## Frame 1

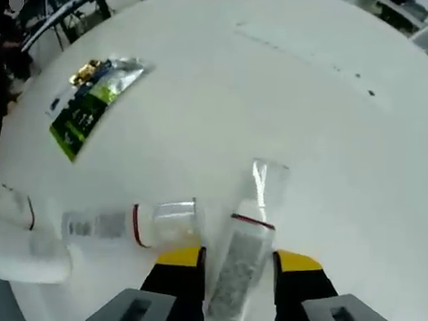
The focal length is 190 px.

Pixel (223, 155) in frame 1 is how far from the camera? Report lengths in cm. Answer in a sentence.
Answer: The depth at pixel (223, 155) in frame 1 is 15.3 cm.
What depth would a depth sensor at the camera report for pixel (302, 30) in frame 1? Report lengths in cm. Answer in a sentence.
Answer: Pixel (302, 30) in frame 1 is at a depth of 23.8 cm.
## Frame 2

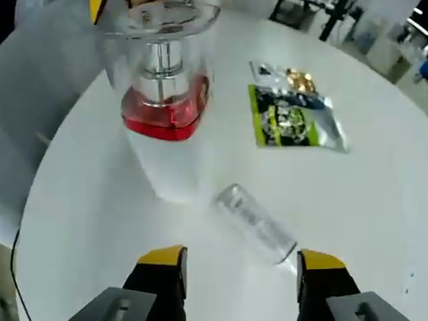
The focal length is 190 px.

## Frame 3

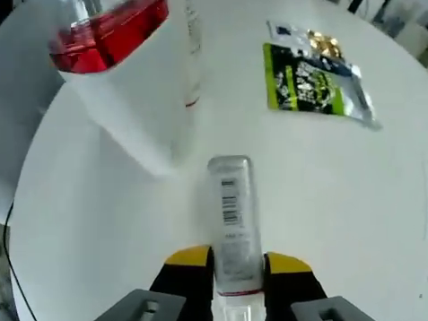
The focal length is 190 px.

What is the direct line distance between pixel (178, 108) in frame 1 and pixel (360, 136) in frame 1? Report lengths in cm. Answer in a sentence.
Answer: Between pixel (178, 108) in frame 1 and pixel (360, 136) in frame 1, the distance is 18.4 cm.
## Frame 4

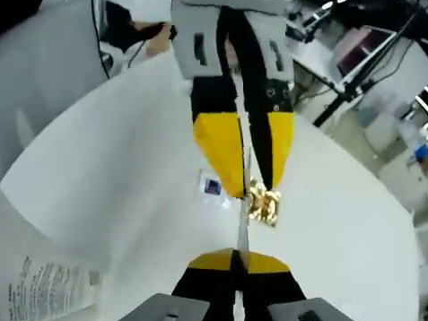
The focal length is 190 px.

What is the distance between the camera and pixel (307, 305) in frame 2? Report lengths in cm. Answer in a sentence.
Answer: The distance between the lens and pixel (307, 305) in frame 2 is 5.5 cm.
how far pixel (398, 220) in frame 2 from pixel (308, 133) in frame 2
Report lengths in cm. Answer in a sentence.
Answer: The direct distance between pixel (398, 220) in frame 2 and pixel (308, 133) in frame 2 works out to 22.7 cm.
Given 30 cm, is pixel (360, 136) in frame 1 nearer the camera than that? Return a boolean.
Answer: true
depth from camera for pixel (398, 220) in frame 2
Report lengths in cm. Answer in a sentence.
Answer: The z-distance from the camera to pixel (398, 220) in frame 2 is 19.4 cm.
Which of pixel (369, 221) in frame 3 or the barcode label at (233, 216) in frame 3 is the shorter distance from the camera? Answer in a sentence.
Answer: Comparing pixel (369, 221) in frame 3 and the barcode label at (233, 216) in frame 3, the smaller distance from the camera belongs to the barcode label at (233, 216) in frame 3.
